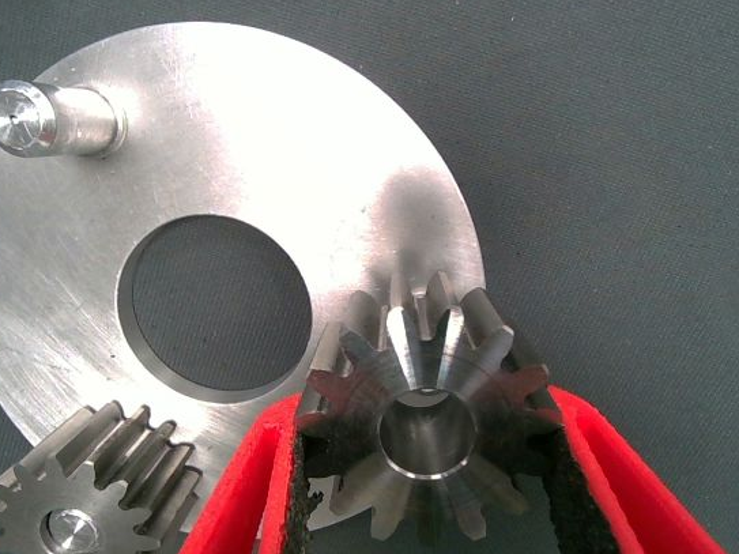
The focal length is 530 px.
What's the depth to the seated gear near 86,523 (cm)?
About 12.3 centimetres.
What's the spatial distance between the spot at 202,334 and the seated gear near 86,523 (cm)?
About 5.2 centimetres.
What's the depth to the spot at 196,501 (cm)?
About 14.4 centimetres.
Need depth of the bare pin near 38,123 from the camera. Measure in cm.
About 10.4 centimetres.
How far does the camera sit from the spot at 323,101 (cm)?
About 12.0 centimetres.
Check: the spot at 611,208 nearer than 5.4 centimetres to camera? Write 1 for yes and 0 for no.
0
